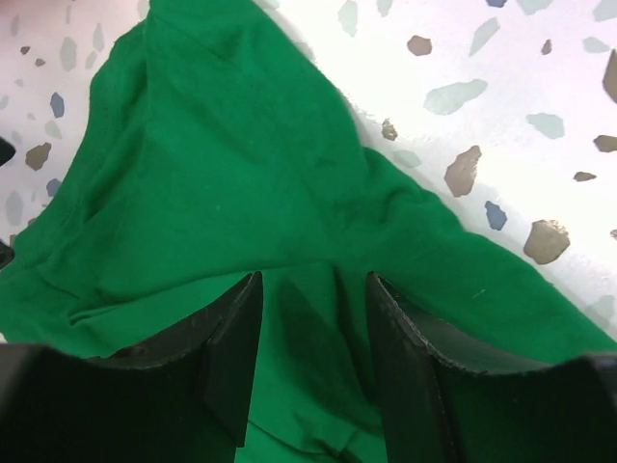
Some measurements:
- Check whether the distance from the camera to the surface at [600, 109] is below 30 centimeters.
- yes
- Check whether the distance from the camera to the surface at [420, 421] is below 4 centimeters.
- no
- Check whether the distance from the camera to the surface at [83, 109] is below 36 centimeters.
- yes
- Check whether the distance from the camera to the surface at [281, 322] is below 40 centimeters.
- yes
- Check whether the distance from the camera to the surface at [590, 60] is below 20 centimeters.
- yes
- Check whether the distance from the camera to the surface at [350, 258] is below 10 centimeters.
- no
